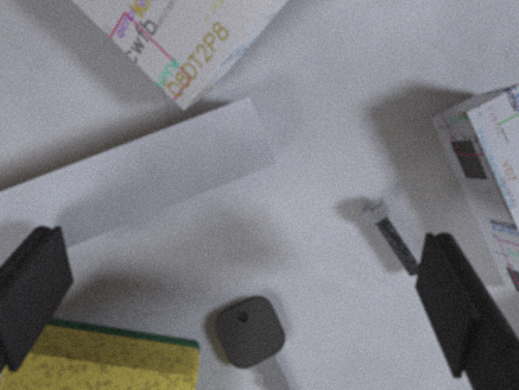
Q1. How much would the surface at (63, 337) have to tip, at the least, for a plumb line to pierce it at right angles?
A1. 90°.

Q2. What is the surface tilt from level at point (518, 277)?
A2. 90°.

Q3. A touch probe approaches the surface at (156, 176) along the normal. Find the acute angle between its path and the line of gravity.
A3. 0°.

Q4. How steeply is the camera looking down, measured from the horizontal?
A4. 82°.

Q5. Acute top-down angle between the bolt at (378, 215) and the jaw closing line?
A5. 55°.

